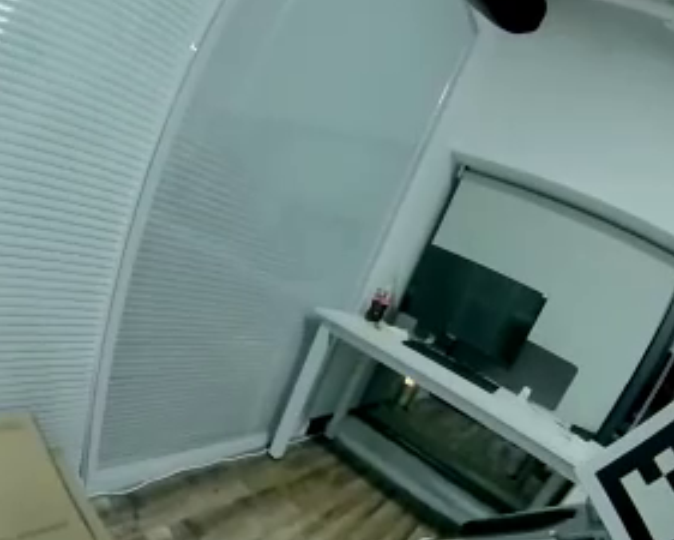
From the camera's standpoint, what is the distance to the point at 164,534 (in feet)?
2.813

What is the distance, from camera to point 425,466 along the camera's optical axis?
6.371 feet

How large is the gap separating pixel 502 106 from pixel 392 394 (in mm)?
2064

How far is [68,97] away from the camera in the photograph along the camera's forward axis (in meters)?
0.646

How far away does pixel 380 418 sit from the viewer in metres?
2.396

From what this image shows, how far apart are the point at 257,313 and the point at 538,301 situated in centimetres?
114.1

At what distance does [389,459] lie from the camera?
6.184 feet

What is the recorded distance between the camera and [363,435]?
205.3 cm

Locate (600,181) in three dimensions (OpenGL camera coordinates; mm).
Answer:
(1246, 498, -1586)

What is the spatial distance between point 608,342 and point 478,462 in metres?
1.318

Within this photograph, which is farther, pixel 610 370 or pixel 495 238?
pixel 495 238

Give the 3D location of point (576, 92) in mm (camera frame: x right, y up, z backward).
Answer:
(1210, 996, -1720)

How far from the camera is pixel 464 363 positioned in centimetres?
162.7

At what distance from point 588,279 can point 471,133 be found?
97.9 cm

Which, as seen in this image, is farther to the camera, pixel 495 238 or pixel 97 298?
pixel 495 238

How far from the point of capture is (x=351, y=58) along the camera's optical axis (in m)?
1.233

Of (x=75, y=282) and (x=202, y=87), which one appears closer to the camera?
(x=75, y=282)

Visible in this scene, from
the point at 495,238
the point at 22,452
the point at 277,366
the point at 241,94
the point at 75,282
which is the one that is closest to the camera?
the point at 22,452

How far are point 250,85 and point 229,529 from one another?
1376 millimetres

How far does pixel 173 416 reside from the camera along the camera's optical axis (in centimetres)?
111.3

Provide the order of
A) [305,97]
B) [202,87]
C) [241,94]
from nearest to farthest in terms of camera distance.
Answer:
[202,87]
[241,94]
[305,97]

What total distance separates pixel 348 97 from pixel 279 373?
1.113 metres

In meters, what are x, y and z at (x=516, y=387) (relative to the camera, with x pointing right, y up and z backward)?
(0.838, -0.503, -1.502)
